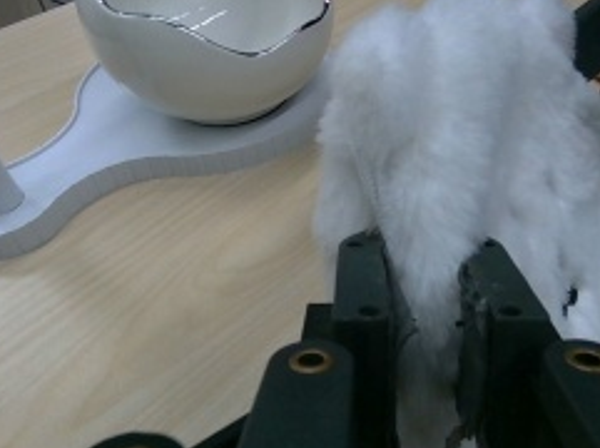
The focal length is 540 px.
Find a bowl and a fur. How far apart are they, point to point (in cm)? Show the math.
Bowl: pixel (192, 51), depth: about 25.2 cm
Fur: pixel (471, 140), depth: about 11.2 cm
Gap in the image plane: about 12.4 cm
Depth gap = 25.2 - 11.2 = 14.0 cm
Total distance = sqrt(gap in the image plane^2 + depth gap^2) = sqrt(12.4^2 + 14.0^2) = 18.7 cm
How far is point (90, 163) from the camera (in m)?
0.292
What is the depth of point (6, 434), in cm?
20.5
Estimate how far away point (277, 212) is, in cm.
28.6
